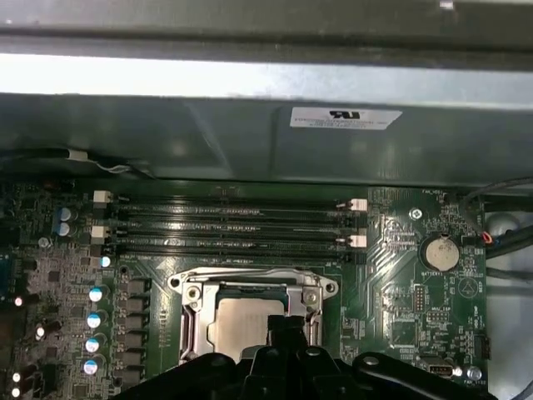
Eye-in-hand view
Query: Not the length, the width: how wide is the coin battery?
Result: 0.9 inches.
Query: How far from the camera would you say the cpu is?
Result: 7.5 inches.
